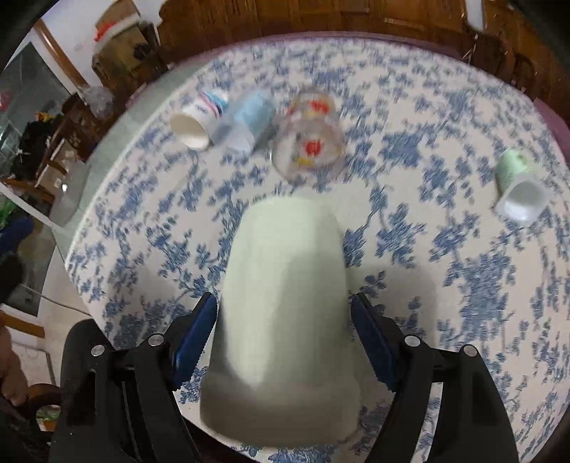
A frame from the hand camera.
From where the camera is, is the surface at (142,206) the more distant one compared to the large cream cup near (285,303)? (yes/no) yes
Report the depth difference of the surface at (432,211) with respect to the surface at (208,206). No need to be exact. approximately -6cm
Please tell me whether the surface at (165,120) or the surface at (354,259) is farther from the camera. the surface at (165,120)
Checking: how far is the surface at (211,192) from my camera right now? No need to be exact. approximately 24cm
